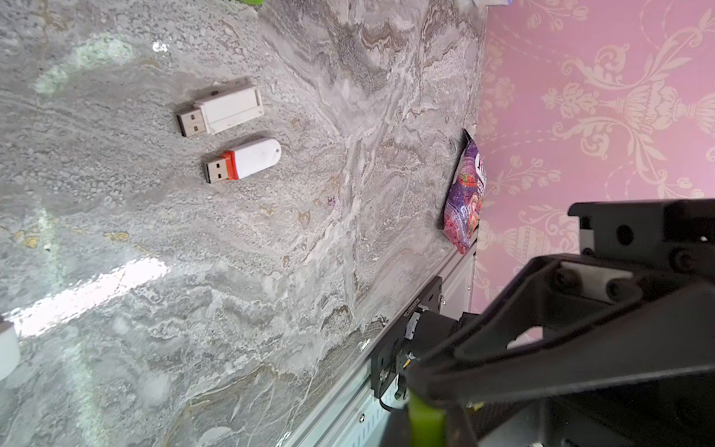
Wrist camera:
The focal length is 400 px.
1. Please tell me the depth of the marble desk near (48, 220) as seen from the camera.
20 centimeters.
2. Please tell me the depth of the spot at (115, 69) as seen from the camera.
20 centimeters.
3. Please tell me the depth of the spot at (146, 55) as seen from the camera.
21 centimeters.
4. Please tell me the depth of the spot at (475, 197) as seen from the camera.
63 centimeters.
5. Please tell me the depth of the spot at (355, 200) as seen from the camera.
39 centimeters.
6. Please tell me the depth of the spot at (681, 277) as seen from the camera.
10 centimeters.
